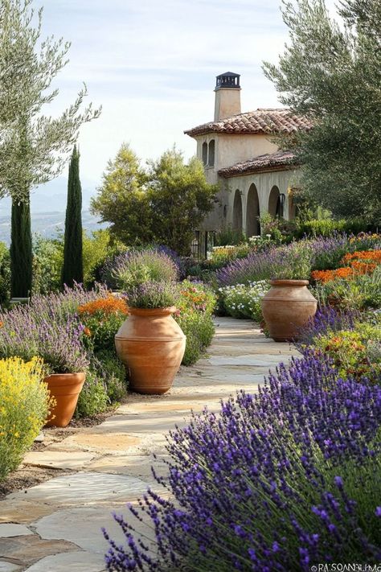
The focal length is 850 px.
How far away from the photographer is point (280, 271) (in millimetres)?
12758

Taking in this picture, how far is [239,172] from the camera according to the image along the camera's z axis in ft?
108

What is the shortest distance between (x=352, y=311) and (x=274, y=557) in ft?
25.9

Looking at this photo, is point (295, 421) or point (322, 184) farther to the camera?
point (322, 184)

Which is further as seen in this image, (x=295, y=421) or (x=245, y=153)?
(x=245, y=153)

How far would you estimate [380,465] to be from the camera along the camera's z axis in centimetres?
314

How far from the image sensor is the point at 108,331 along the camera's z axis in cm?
845

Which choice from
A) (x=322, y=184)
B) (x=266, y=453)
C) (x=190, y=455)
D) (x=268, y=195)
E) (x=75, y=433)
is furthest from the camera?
(x=268, y=195)

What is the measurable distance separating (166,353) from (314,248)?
10.6 meters

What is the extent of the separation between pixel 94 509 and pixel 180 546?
4.74ft

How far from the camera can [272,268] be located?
15.0 m

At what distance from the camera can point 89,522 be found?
13.6 ft

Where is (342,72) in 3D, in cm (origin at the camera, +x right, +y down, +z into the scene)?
(239, -337, 1334)

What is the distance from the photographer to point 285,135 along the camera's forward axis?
53.6 feet

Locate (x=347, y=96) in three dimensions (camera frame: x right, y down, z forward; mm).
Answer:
(2469, -2968, 13281)

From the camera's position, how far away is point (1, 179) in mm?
12031

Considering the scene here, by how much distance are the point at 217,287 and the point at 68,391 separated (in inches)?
498

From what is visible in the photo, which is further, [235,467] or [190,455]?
[190,455]

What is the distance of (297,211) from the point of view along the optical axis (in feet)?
94.5

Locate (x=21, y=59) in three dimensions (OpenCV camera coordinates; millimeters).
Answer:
(-2332, -3123, 11648)

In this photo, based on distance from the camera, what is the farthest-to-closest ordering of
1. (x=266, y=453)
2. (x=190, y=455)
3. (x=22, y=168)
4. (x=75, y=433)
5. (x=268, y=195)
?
(x=268, y=195)
(x=22, y=168)
(x=75, y=433)
(x=190, y=455)
(x=266, y=453)

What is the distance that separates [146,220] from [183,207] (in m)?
1.52

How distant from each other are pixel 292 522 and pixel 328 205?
16465mm
